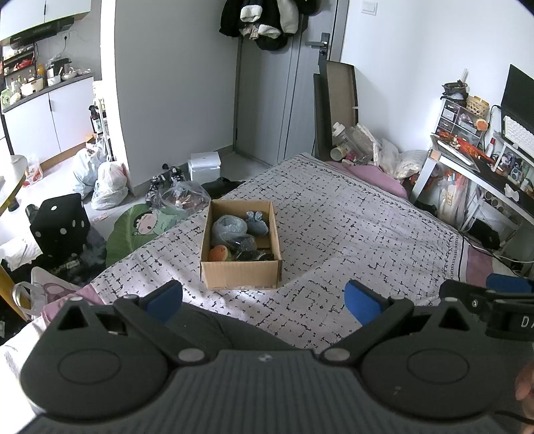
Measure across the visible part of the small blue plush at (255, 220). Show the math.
Real span ~ 6.2 cm
Endpoints: (253, 211), (260, 235)
Apparent span = sqrt((260 - 253)**2 + (235 - 211)**2) = 25 px
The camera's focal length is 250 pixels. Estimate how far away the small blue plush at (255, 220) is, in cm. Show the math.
Depth = focal length * real span / apparent span = 250 * 6.2 / 25 = 62.0 cm
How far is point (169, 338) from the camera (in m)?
0.065
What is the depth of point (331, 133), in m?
1.050
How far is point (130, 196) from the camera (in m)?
1.452
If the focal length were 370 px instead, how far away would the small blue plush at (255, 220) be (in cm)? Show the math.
Depth = focal length * real span / apparent span = 370 * 6.2 / 25 = 91.8 cm
